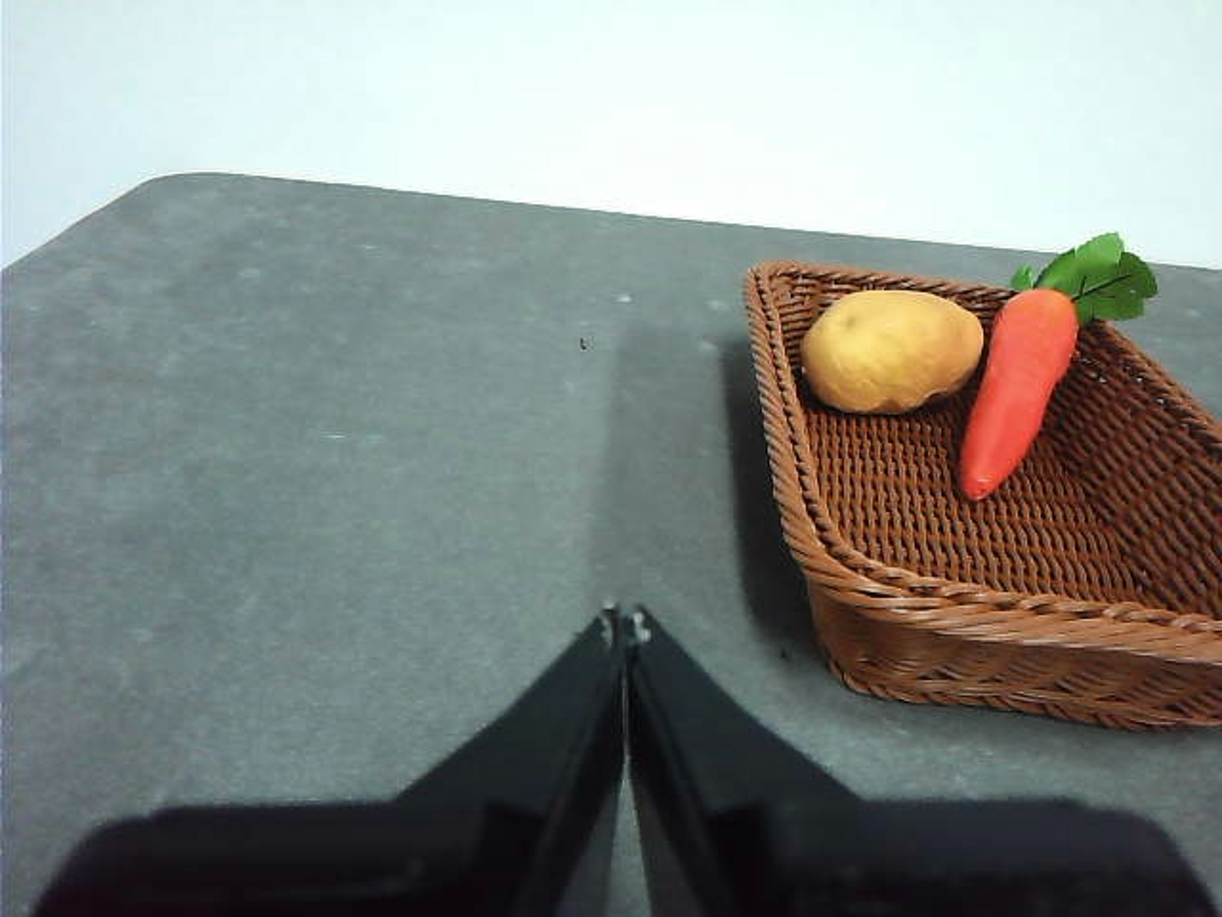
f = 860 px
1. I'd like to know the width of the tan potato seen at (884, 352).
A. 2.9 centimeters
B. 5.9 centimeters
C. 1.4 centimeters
B
